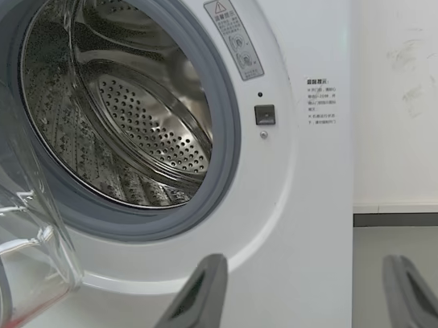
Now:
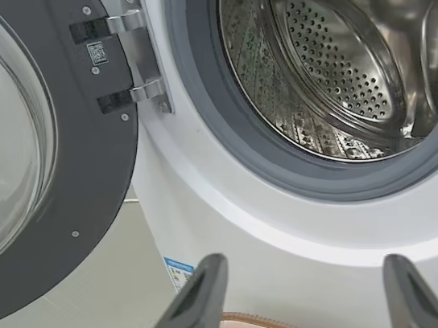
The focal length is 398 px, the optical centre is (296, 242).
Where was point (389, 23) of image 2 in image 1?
[189, 95]
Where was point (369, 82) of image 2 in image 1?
[185, 142]
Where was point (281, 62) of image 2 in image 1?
[102, 131]
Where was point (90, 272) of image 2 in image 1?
out of view
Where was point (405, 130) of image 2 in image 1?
hidden
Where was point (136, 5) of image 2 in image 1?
out of view
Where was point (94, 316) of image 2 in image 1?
out of view
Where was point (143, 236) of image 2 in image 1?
out of view
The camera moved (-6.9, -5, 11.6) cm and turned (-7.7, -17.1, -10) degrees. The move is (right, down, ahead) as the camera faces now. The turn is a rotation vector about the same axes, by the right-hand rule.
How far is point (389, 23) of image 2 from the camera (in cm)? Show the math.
Same point in image 1: (189, 95)
Lens distortion: small
Corrected for the turn = (189, 95) rotated by (7.7, 17.1, 10) degrees = (340, 29)
Parallax in x = 340 - 389 = -49 px
Pixels from centre = 340 - 296 = 44 px
Depth = (focal length * move right - pixels from centre * move ahead) / parallax = (398 * (-6.9) - 44 * 11.6) / (-49) = (-2746.2 - 510.4) / (-49) = -3256.6 / (-49) = 66.5 cm
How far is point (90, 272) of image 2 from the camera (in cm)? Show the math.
Same point in image 1: out of view, so can't triangulate
Depth by eye ≈ 91.2 cm
